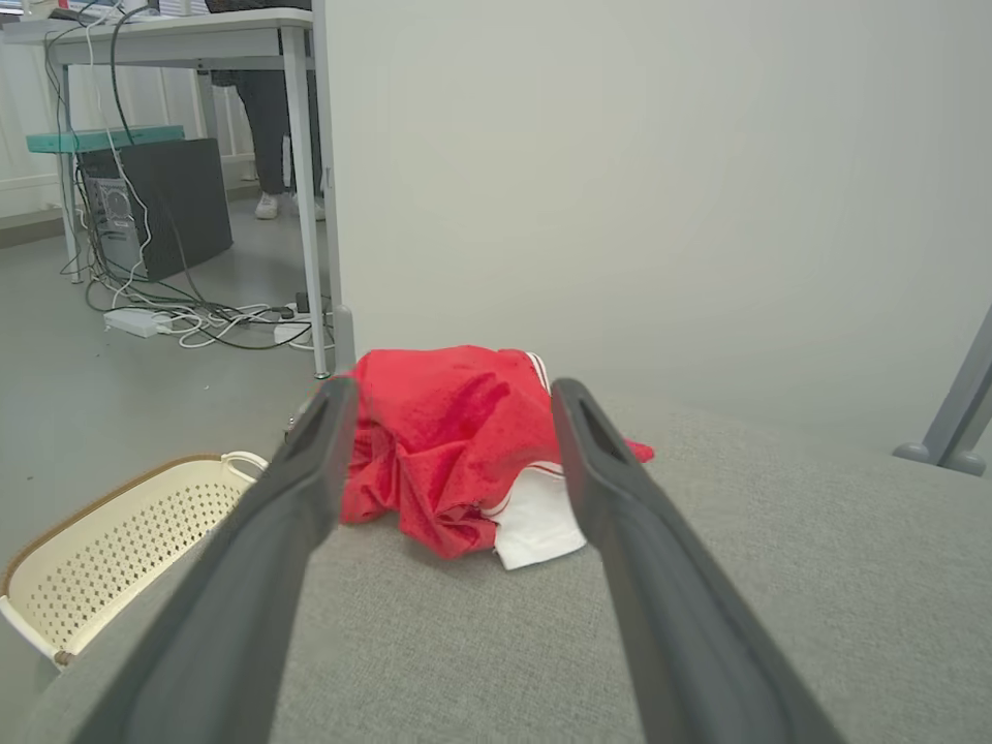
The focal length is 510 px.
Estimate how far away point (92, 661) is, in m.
0.257
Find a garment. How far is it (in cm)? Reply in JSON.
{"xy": [454, 427], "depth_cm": 31.2}
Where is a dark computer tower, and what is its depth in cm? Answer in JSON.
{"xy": [174, 168], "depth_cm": 179.0}
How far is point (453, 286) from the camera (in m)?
0.894
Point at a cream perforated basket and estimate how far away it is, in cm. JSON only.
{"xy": [78, 575], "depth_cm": 62.7}
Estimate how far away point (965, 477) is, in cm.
41.5
